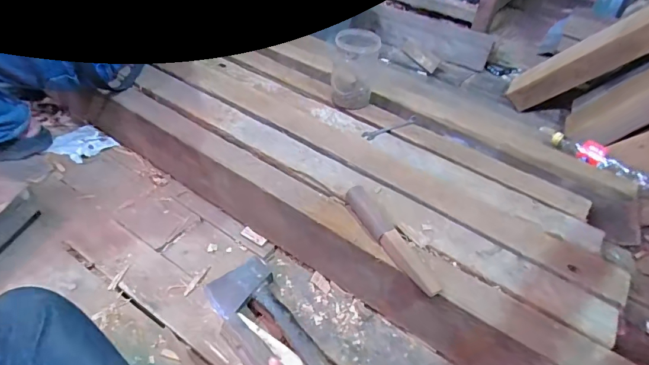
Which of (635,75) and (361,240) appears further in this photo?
(635,75)

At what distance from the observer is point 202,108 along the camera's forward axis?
0.883 meters

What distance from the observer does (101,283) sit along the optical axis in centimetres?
69.1

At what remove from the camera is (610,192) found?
0.808 meters

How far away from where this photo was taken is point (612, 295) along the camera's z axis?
1.957ft

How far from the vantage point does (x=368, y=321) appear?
26.42 inches

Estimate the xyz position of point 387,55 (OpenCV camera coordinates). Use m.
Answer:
(0.239, -0.478, 1.496)

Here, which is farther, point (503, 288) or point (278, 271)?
point (278, 271)

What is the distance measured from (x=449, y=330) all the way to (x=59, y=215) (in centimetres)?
77.1

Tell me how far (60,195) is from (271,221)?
0.466m

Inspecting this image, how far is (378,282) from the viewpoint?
65.6 cm

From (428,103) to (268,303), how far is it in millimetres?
689

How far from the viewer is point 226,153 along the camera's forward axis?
775 millimetres

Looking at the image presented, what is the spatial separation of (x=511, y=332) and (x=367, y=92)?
1.913 ft

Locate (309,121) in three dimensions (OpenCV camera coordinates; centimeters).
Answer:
(-3.4, -13.8, 89.1)

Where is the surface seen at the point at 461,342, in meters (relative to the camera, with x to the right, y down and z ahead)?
(0.209, 0.243, 0.602)

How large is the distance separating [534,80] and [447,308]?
82.6cm

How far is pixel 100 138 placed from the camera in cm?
94.9

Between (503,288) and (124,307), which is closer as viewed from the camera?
(503,288)

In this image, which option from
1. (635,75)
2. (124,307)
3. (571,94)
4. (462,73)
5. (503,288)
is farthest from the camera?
(462,73)

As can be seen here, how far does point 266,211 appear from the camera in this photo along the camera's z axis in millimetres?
752

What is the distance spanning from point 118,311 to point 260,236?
270 mm

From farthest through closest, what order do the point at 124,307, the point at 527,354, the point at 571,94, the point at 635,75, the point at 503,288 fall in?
the point at 571,94
the point at 635,75
the point at 124,307
the point at 503,288
the point at 527,354
